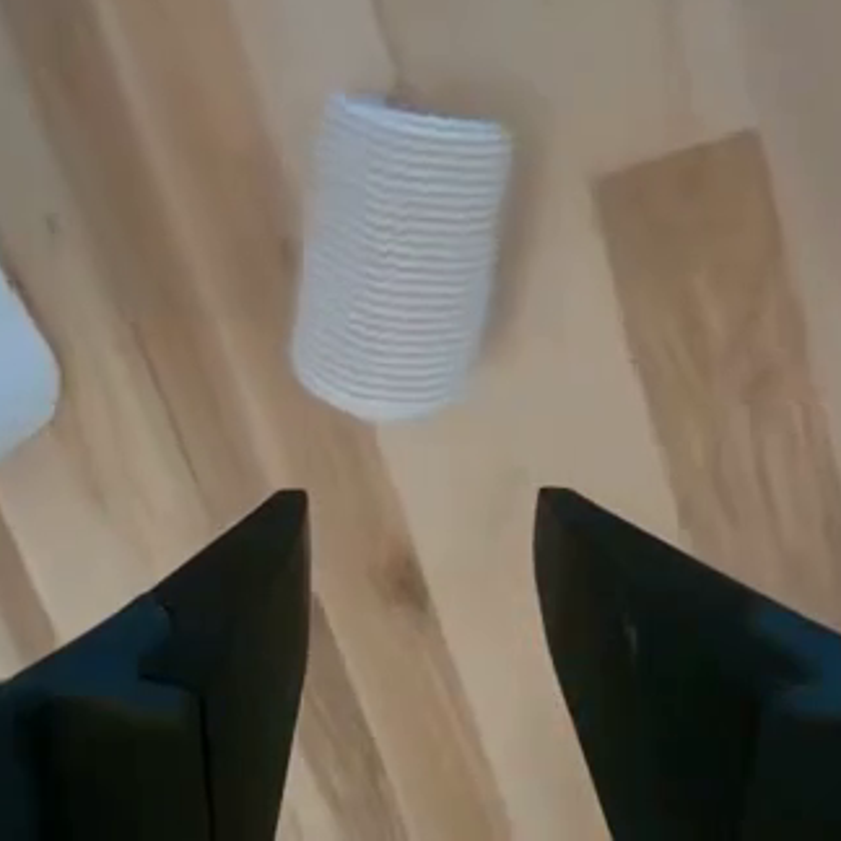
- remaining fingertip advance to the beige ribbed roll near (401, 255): 11.6 centimeters.
